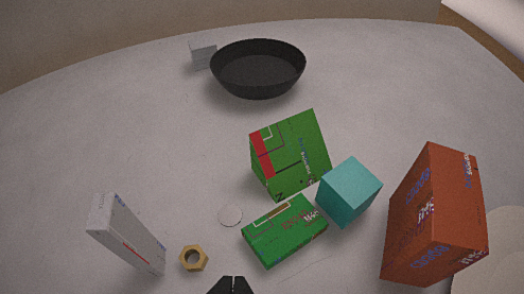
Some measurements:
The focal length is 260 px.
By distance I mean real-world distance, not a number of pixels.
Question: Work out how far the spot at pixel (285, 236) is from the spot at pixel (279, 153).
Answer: About 7.0 centimetres

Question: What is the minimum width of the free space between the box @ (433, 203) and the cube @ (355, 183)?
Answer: About 1.8 centimetres

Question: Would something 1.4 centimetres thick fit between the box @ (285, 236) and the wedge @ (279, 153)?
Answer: No

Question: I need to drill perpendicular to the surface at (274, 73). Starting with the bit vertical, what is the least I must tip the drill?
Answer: About 0°

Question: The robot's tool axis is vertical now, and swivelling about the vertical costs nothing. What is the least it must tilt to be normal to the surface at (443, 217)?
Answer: About 0°

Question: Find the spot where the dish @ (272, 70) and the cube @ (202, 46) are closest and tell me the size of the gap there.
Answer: About 0.6 centimetres

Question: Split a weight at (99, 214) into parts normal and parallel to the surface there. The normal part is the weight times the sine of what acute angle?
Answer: About 90°

